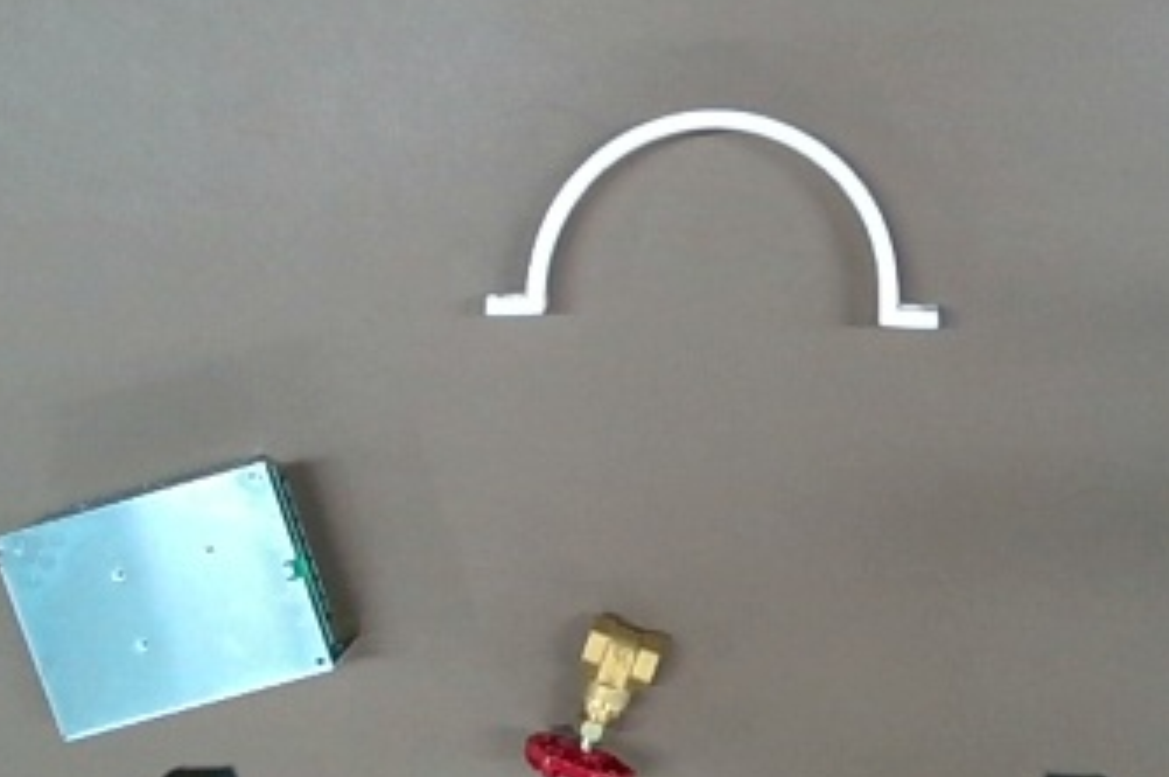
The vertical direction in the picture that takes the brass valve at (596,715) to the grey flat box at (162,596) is up.
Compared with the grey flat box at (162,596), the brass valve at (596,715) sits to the right in the photo.
